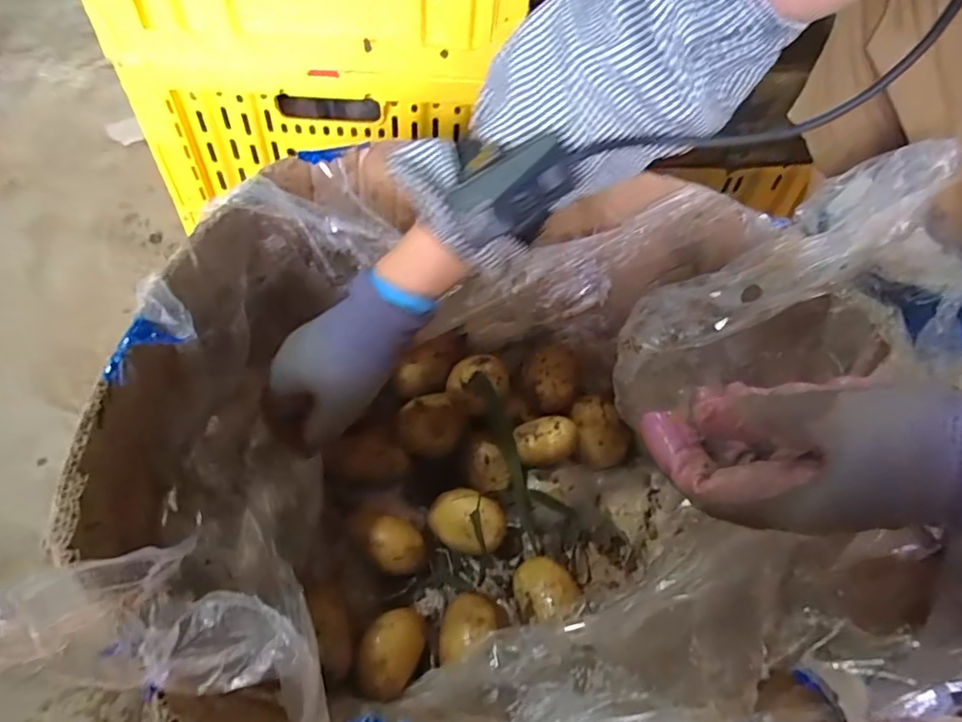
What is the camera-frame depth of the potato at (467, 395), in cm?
50.6
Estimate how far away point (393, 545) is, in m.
0.45
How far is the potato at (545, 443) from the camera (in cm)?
49.1
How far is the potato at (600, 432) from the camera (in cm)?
52.9
